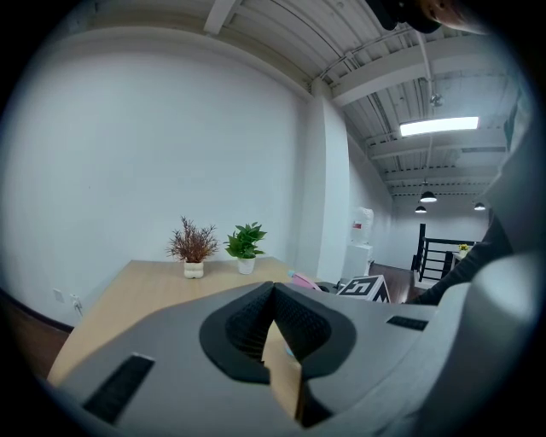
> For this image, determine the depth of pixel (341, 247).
137.9 cm
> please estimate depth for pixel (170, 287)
43.9 cm
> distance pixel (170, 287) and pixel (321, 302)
66.2 cm
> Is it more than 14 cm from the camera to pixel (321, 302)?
no
